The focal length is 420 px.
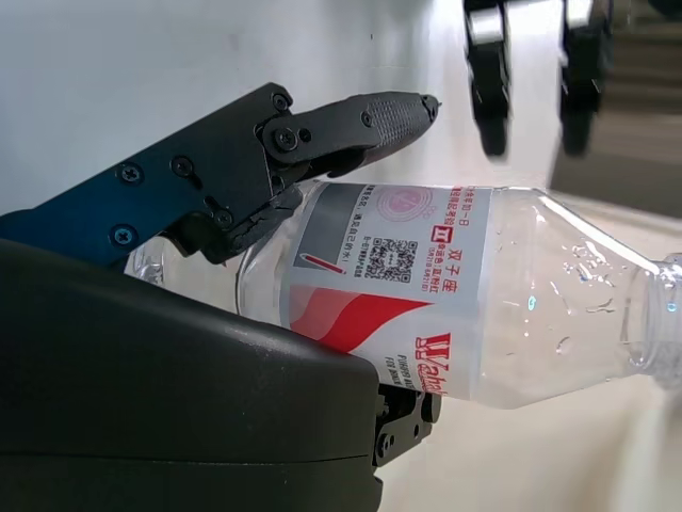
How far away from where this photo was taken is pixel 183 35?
136mm

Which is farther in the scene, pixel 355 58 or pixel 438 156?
pixel 438 156

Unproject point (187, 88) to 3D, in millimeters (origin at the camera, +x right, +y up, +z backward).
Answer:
(-56, 58, -144)

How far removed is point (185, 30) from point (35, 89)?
1.90 inches

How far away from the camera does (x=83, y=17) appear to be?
11.4 centimetres

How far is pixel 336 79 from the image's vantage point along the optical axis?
19.4 centimetres

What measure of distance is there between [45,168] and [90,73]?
3.1 cm

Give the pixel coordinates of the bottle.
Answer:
[480, 310]

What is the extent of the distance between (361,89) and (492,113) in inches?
4.23

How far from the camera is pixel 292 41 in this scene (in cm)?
16.9

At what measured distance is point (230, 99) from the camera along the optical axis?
158 mm

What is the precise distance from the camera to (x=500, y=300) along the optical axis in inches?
3.14

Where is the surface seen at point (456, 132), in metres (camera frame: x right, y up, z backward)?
(0.078, 0.090, -0.304)

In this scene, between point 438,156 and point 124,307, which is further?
point 438,156

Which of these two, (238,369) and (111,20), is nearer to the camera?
(238,369)

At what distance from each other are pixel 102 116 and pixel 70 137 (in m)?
0.01

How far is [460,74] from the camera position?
281mm

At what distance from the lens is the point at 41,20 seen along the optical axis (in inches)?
4.27
